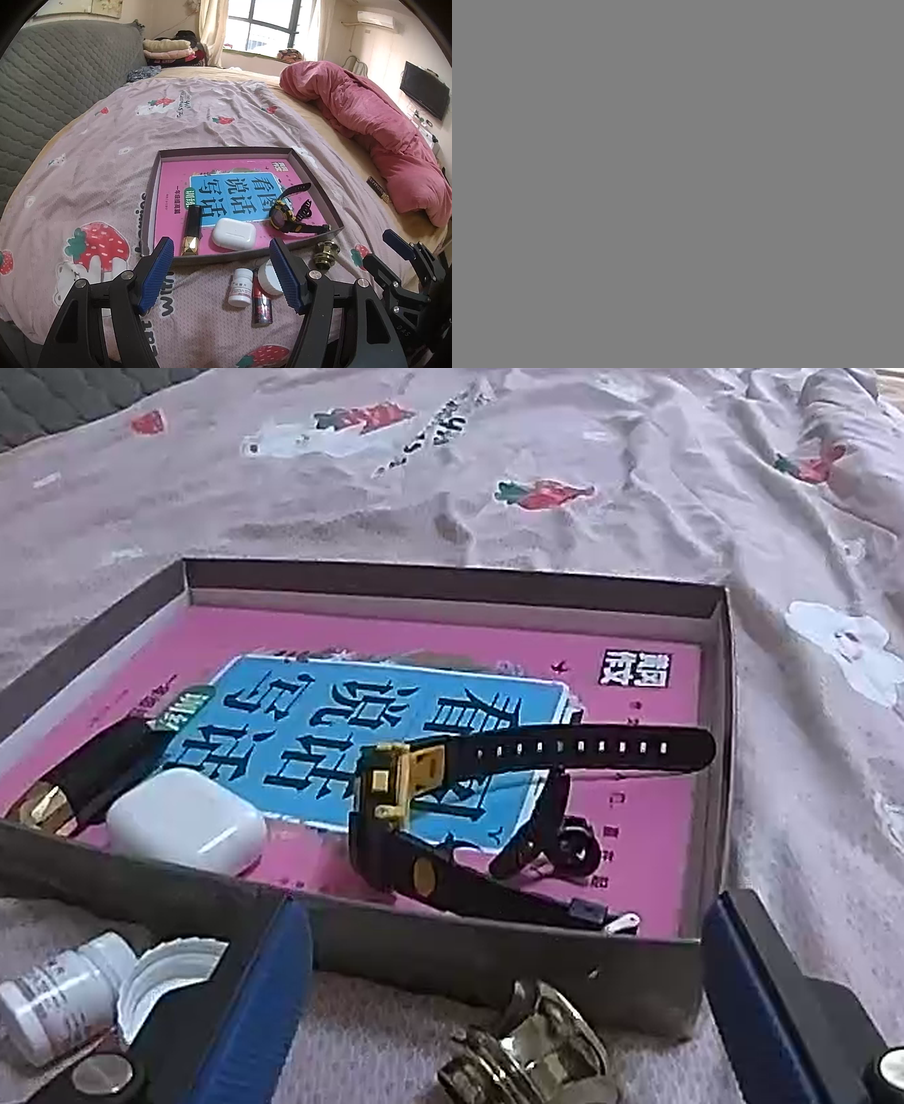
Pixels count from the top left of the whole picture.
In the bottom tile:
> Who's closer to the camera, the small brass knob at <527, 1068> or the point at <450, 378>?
Between the small brass knob at <527, 1068> and the point at <450, 378>, the one that comes first in depth is the small brass knob at <527, 1068>.
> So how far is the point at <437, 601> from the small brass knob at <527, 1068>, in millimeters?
The vector from the point at <437, 601> to the small brass knob at <527, 1068> has a length of 277 millimeters.
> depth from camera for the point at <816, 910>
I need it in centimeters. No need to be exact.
Looking through the camera, the point at <816, 910> is about 24 centimeters away.
